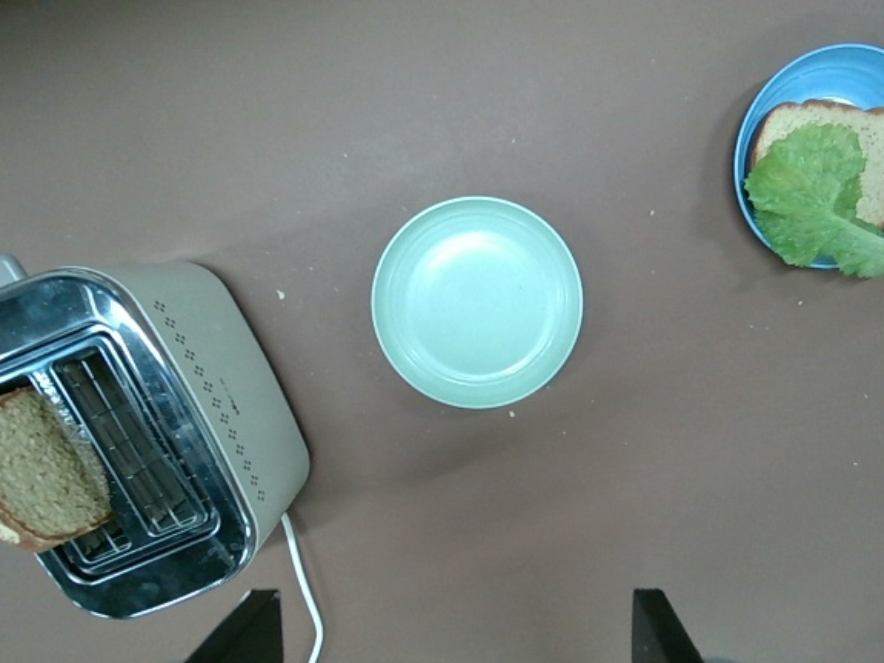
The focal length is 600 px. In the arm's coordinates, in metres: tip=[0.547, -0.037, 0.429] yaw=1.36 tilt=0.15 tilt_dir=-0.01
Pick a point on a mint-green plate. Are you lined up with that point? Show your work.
Mint-green plate: at (477, 285)
Spot straight below the gripper: (472, 335)
Gap right in the image ≈ 0.006 m
Gap up in the image ≈ 0.048 m
Image right, in the arm's axes = (cos(yaw), sin(yaw)) = (cos(1.36), sin(1.36)) = (0.209, 0.978)
Image up, in the arm's axes = (-sin(yaw), cos(yaw)) = (-0.978, 0.209)
Move = gap right × image right + gap up × image up = 0.006 × (0.209, 0.978) + 0.048 × (-0.978, 0.209) = (-0.046, 0.016) m
Target = tip + move = (0.547, -0.037) + (-0.046, 0.016) = (0.501, -0.021) m
Distance to move = √((-0.046)² + 0.016²) = 0.049 m
Lined up (within 0.02 m)? 0.049 ≥ 0.02, so no
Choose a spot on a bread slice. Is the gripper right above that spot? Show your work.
Bread slice: at (53, 491)
Spot straight below the gripper: (472, 335)
Gap right in the image ≈ -0.286 m
Gap up in the image ≈ -0.065 m
Image right, in the arm's axes = (cos(yaw), sin(yaw)) = (cos(1.36), sin(1.36)) = (0.209, 0.978)
Image up, in the arm's axes = (-sin(yaw), cos(yaw)) = (-0.978, 0.209)
Move = gap right × image right + gap up × image up = -0.286 × (0.209, 0.978) + (-0.065) × (-0.978, 0.209) = (0.004, -0.293) m
Target = tip + move = (0.547, -0.037) + (0.004, -0.293) = (0.551, -0.330) m
Distance to move = √(0.004² + (-0.293)²) = 0.293 m
Lined up (within 0.02 m)? 0.293 ≥ 0.02, so no
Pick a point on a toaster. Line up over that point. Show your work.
Toaster: at (145, 357)
Spot straight below the gripper: (472, 335)
Gap right in the image ≈ -0.219 m
Gap up in the image ≈ 0.022 m, ignoring height (the point only appears below the landing spot because of the viewpoint)
Image right, in the arm's axes = (cos(yaw), sin(yaw)) = (cos(1.36), sin(1.36)) = (0.209, 0.978)
Image up, in the arm's axes = (-sin(yaw), cos(yaw)) = (-0.978, 0.209)
Move = gap right × image right + gap up × image up = -0.219 × (0.209, 0.978) + 0.022 × (-0.978, 0.209) = (-0.067, -0.210) m
Target = tip + move = (0.547, -0.037) + (-0.067, -0.210) = (0.480, -0.247) m
Distance to move = √((-0.067)² + (-0.210)²) = 0.220 m
Lined up before moving (within 0.02 m)? 0.220 ≥ 0.02, so no
